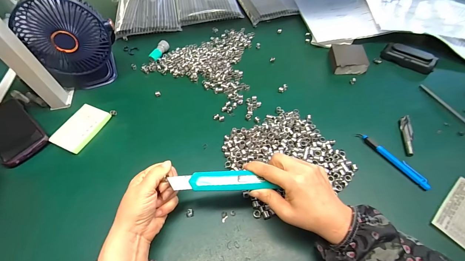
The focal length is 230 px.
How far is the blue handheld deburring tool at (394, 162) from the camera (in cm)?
37.1
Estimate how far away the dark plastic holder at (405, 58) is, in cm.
50.7
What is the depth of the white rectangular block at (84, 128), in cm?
43.3
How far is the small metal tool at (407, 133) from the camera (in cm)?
40.0
